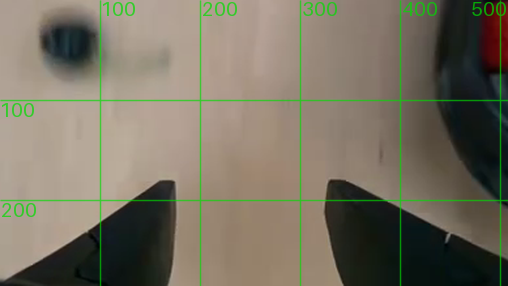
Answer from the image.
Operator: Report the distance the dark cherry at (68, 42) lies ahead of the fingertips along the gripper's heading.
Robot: That'd be 7.8 centimetres.
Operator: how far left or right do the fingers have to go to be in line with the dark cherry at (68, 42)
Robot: My estimate is 6.6 centimetres to the left.
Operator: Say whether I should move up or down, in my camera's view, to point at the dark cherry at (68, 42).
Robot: Up, as the camera sees it.
